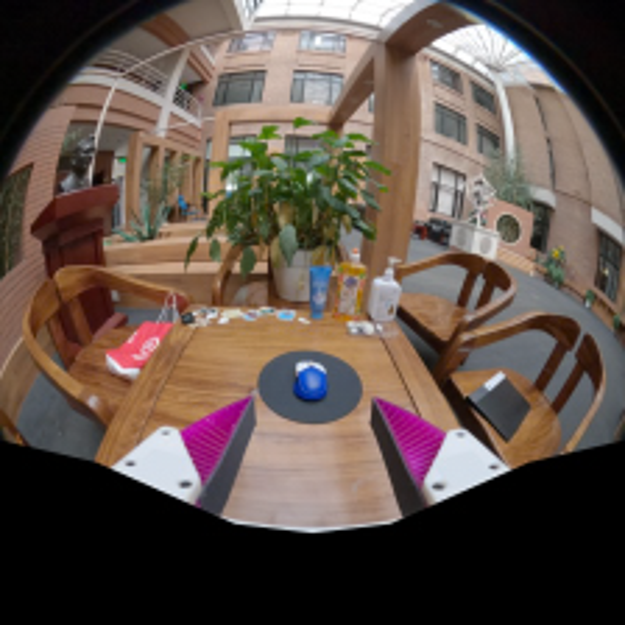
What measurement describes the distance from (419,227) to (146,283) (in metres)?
7.001

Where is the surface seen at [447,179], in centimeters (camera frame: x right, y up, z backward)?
(456.9, 446.3, -642.0)

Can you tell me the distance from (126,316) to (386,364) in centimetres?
191.0

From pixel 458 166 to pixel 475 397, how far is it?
29.093 feet

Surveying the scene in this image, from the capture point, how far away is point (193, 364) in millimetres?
502

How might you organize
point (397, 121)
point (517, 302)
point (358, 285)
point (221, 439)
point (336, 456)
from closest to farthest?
point (221, 439) → point (336, 456) → point (358, 285) → point (397, 121) → point (517, 302)

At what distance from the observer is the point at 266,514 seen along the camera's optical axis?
235mm

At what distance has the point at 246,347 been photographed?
581 millimetres

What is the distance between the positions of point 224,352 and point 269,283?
916 mm

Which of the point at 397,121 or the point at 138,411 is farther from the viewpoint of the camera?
the point at 397,121

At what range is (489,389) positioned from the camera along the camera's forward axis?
2.185 ft

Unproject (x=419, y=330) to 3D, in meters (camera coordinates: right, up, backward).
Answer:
(0.523, -0.092, -1.113)

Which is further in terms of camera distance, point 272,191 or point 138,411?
point 272,191

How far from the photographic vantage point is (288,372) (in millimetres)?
512

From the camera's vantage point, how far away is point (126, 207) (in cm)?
395.6

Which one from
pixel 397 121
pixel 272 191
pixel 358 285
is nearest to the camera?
pixel 358 285

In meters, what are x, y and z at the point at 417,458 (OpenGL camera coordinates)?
(0.045, -0.064, -0.084)

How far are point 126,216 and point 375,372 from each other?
20.137ft

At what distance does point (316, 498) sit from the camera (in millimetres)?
269

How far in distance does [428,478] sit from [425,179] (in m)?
8.507

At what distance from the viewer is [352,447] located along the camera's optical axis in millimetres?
355

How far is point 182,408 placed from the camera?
0.383m

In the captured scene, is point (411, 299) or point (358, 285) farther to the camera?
point (411, 299)
